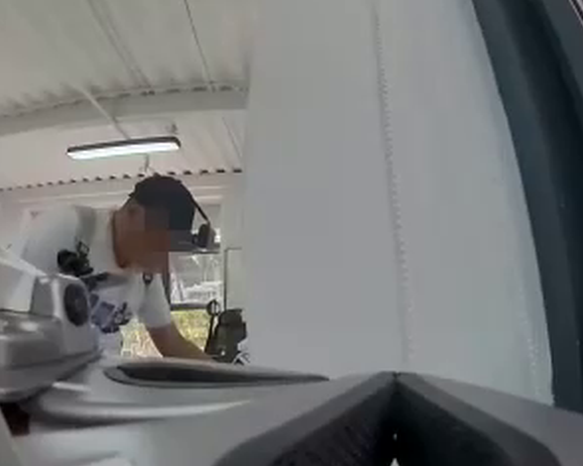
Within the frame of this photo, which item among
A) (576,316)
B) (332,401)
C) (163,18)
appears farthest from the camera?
(163,18)

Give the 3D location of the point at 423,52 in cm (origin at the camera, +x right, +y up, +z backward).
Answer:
(11.2, 17.2, -23.4)

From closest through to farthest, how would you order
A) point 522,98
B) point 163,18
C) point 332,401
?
1. point 332,401
2. point 522,98
3. point 163,18

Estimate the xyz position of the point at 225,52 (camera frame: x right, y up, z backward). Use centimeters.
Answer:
(-59.6, 140.5, -226.4)

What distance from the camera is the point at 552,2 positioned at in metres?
0.17

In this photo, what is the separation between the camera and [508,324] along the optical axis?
0.18m

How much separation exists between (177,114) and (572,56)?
313.2 centimetres

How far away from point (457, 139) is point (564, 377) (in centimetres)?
22.2

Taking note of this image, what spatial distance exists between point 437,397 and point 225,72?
289.7 cm

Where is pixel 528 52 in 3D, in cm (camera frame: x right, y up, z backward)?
(21.2, 18.0, -19.8)

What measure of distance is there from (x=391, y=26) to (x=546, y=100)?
0.16m

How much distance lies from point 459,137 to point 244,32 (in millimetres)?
2356

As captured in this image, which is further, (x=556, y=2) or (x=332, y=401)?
(x=556, y=2)

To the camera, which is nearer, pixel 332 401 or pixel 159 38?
pixel 332 401

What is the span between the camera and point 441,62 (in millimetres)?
231

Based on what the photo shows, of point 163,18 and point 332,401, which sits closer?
point 332,401

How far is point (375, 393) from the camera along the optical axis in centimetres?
8.8

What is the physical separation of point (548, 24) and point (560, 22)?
18mm

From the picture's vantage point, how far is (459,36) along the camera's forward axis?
0.776 feet

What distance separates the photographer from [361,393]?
0.288 feet

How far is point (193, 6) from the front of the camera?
5.904ft

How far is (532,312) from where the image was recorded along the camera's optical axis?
182mm

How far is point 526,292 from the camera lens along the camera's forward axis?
186mm
